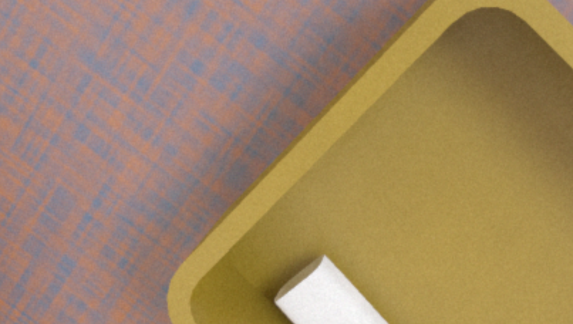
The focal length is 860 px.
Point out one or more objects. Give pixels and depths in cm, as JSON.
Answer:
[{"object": "tray", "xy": [542, 307], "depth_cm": 21.5}]

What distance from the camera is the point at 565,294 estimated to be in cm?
21.3

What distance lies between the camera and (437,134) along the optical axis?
20.8 centimetres

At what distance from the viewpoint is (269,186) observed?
18.2 cm

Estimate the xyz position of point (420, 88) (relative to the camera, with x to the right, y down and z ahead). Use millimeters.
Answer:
(32, -17, 206)

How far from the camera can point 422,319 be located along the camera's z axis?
0.22m

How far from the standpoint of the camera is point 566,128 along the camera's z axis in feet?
0.66

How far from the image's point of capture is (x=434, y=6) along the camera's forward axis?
166 mm

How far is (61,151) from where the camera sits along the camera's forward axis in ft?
0.76

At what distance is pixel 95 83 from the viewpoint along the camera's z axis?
0.23 meters
